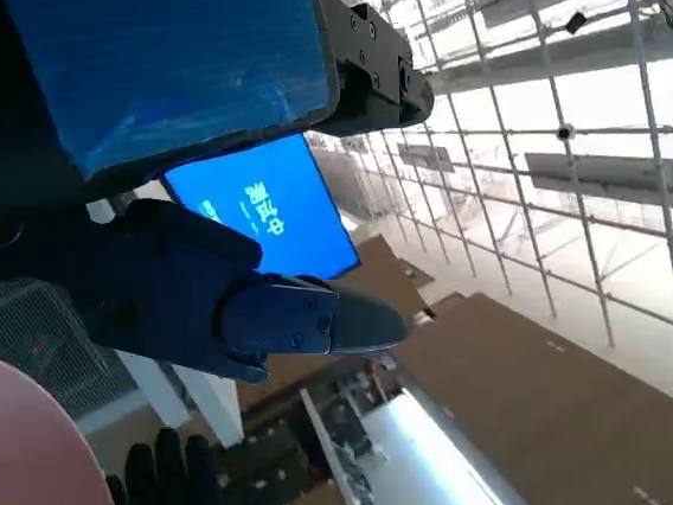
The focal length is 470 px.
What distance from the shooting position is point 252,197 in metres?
1.190

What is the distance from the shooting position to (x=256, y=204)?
3.931 feet

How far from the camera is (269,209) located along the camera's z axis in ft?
3.984

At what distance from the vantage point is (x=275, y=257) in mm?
1245

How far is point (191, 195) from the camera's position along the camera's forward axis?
44.25 inches

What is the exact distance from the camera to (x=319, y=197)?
4.150 ft

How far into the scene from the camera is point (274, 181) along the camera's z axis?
1206 millimetres

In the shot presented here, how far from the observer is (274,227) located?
1.229 metres
